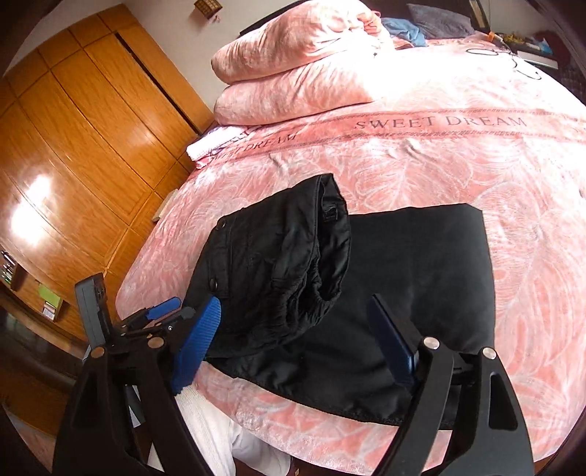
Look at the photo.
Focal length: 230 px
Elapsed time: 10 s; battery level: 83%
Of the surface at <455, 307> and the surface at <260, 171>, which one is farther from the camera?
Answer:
The surface at <260, 171>
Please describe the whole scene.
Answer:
A black garment lies partly folded on a bed with a pink patterned cover, and a rolled-up pink bundle sits farther back. Wooden panelled furniture stands to the left, and a small table with items on it is at the upper right. Black gripper parts with blue pads show at the bottom of the view.
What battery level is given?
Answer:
83%
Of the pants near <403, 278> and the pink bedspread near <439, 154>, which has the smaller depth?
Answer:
The pants
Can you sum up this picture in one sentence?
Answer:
A gripper is held over a bed with a pink patterned cover, where a piece of black clothing lies partly folded.
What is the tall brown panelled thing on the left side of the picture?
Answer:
A wooden wardrobe
